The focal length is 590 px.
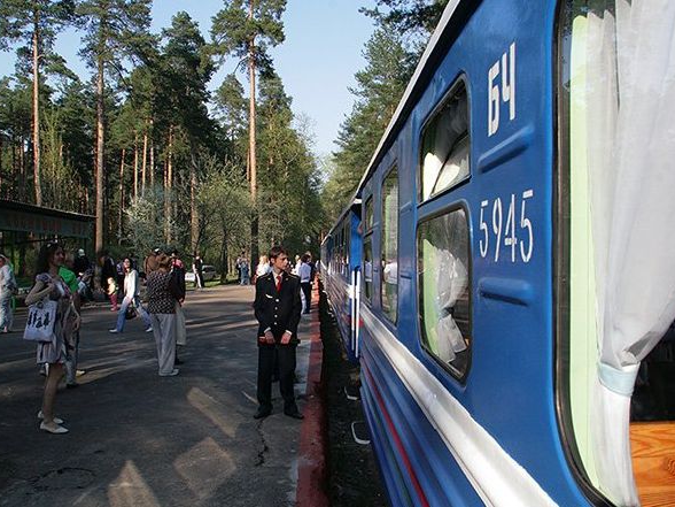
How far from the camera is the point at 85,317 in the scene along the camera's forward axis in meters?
15.3

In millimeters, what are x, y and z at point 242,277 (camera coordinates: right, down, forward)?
(-5352, 1365, 33797)

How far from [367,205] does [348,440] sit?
257 centimetres

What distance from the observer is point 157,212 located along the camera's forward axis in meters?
34.6

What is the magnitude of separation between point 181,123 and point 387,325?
3883cm

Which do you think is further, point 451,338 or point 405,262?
point 405,262

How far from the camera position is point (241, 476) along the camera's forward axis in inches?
183

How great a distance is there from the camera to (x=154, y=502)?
416 cm

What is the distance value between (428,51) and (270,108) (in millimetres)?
51767

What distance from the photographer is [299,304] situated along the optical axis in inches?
245

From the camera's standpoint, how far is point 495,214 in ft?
5.72

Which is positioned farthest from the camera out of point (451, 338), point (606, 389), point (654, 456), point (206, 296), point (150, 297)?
point (206, 296)

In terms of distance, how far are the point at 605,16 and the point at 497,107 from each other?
0.50 metres

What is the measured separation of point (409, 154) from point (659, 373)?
1894 millimetres

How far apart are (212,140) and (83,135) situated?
16015 millimetres

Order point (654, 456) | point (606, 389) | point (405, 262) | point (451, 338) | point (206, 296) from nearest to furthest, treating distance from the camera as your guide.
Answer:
point (606, 389), point (654, 456), point (451, 338), point (405, 262), point (206, 296)

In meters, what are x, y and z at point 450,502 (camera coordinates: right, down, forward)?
(0.40, 0.88, 2.09)

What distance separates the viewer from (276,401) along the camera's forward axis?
6.82 metres

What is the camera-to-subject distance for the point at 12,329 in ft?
42.5

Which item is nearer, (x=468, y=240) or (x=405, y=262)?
(x=468, y=240)

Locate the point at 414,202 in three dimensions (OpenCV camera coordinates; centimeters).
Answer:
(42, -27, 320)

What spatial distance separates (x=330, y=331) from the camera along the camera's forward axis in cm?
1555

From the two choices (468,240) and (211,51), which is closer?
(468,240)
